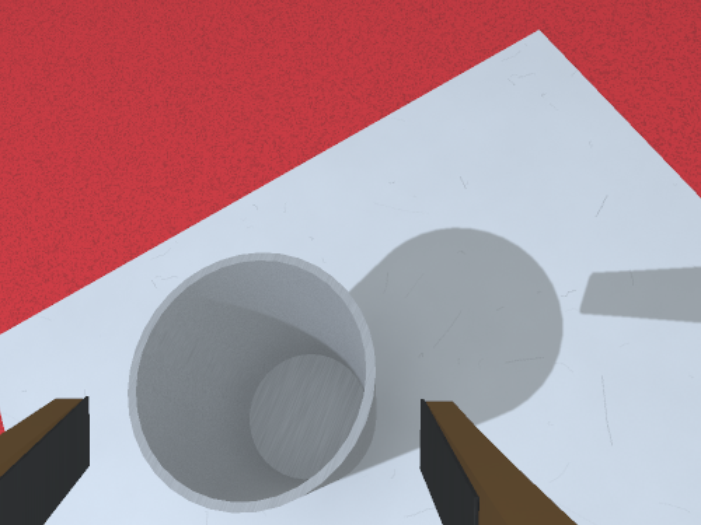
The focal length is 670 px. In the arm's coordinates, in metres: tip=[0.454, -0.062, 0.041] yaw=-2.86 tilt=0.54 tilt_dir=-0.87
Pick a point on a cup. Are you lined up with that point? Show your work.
Cup: pixel (254, 384)
Spot straight below the gripper: (326, 465)
Offset right in the image ≈ -0.050 m
Offset up in the image ≈ 0.043 m
Image right, in the arm's axes = (cos(yaw), sin(yaw)) = (cos(-2.86), sin(-2.86)) = (-0.961, -0.278)
Image up, in the arm's axes = (-sin(yaw), cos(yaw)) = (0.278, -0.961)
Move = offset right × image right + offset up × image up = -0.050 × (-0.961, -0.278) + 0.043 × (0.278, -0.961) = (0.060, -0.027) m
Goal = tip + move = (0.454, -0.062) + (0.060, -0.027) = (0.514, -0.089) m
Distance to move = √(0.060² + (-0.027)²) = 0.066 m
Lined up (within 0.02 m)? 0.066 ≥ 0.02, so no
